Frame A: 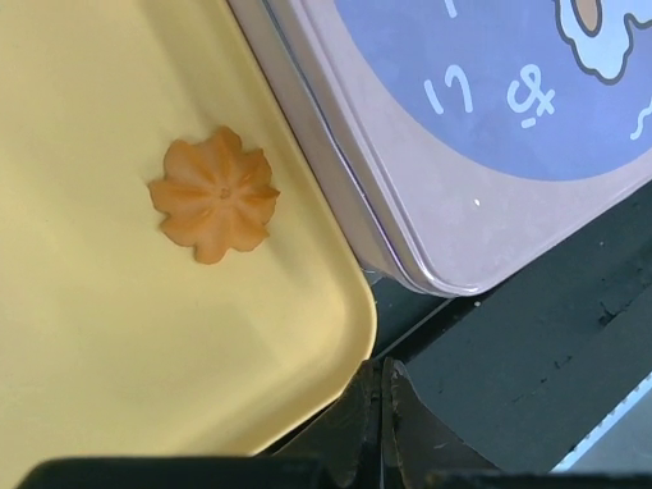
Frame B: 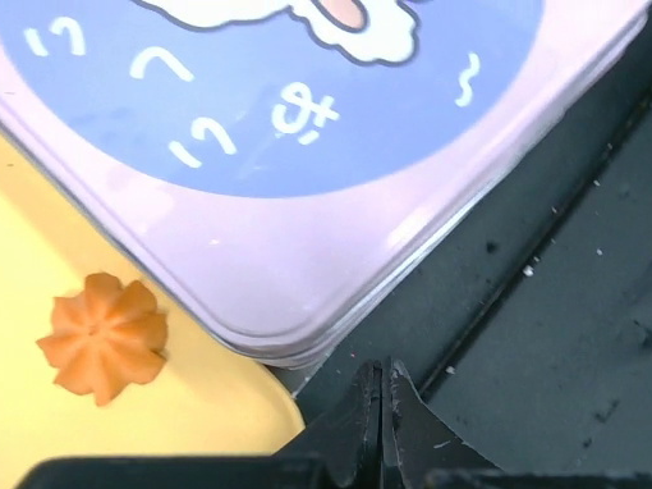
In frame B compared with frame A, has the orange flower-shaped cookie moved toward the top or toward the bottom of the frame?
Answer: Toward the bottom
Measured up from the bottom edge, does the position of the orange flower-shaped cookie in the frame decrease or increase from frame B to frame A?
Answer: Increase
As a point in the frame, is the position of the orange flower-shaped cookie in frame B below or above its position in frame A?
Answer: Below
